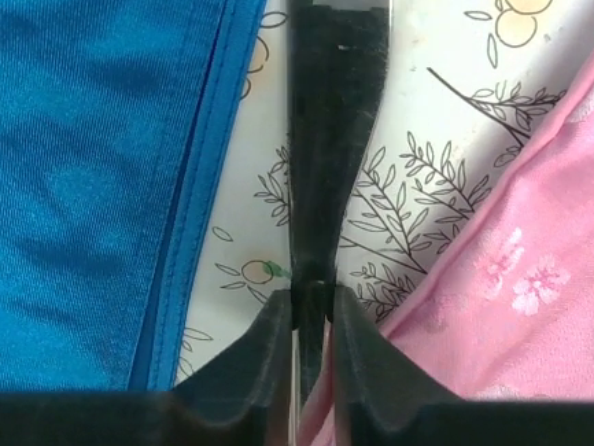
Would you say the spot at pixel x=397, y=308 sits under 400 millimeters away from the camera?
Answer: yes
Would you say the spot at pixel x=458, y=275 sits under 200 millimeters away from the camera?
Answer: yes
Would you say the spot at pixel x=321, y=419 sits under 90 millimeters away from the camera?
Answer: no
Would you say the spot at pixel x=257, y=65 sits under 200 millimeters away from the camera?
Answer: yes
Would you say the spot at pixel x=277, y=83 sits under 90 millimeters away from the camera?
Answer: no
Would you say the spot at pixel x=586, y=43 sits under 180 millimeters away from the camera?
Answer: yes
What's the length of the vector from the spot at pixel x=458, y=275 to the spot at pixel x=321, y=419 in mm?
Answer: 60 millimeters
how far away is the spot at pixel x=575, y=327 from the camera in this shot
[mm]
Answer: 141 millimeters
